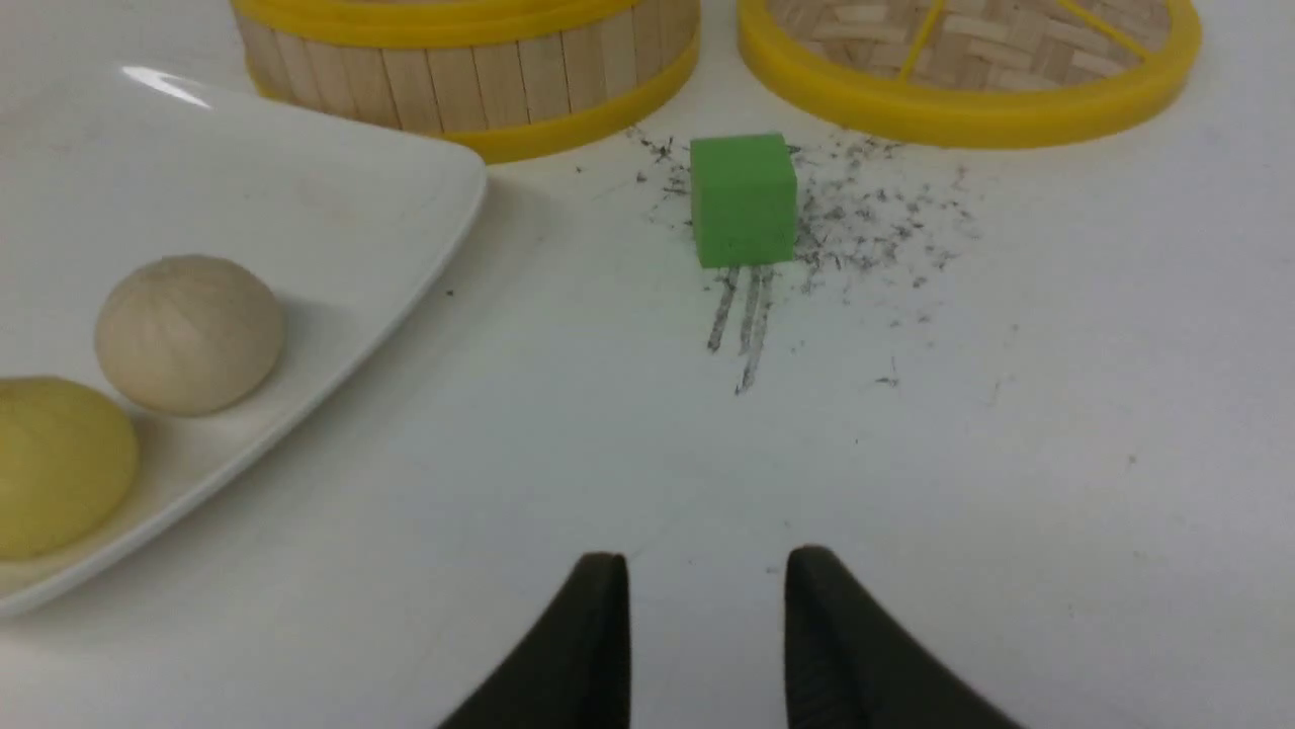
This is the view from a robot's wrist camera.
Could a parallel gripper set to 2 cm close around the green cube seen at (744, 173)?
1. Yes 2. No

2. No

Which is the closer of the two, the white plate seen at (159, 165) or the green cube seen at (744, 173)?
1. the green cube 2. the white plate

1. the green cube

Not the pixel distance, the real one: how far is the basket seen at (519, 77) from the green cube seen at (744, 173)?
1. 16.3 cm 2. 11.2 cm 3. 7.7 cm 4. 5.3 cm

2. 11.2 cm

